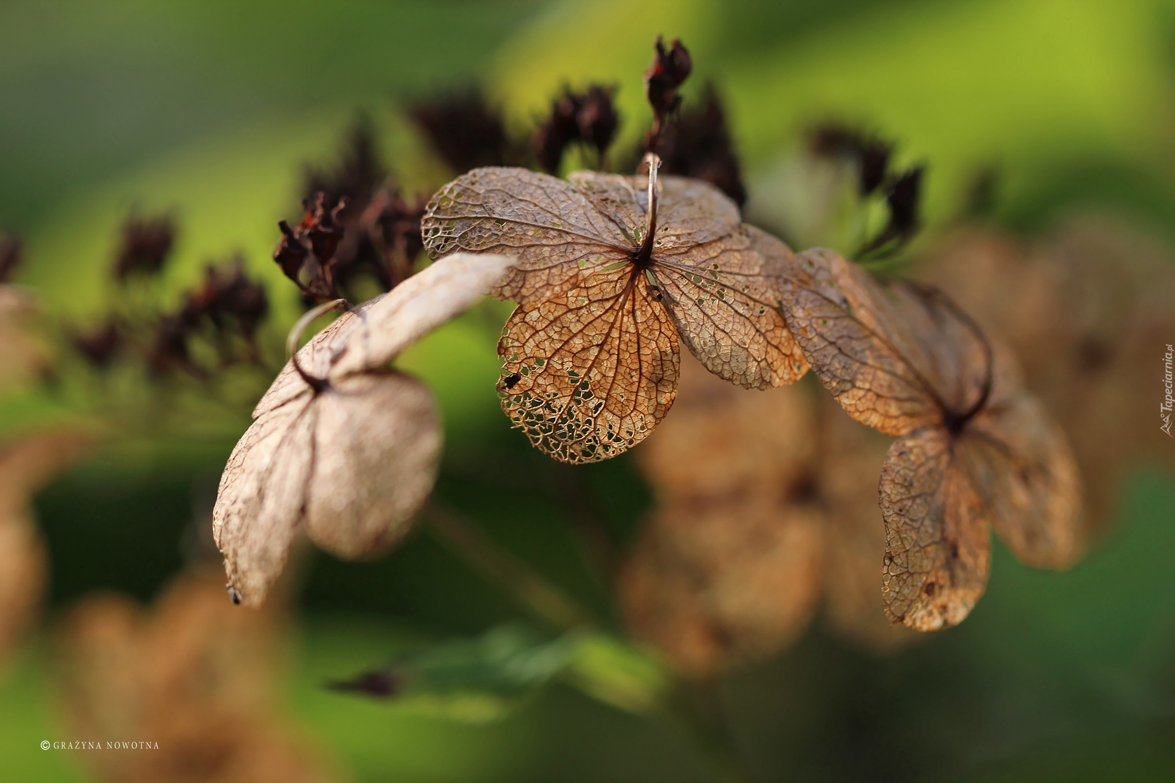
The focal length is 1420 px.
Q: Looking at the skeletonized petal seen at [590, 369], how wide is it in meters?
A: Approximately 0.014 meters
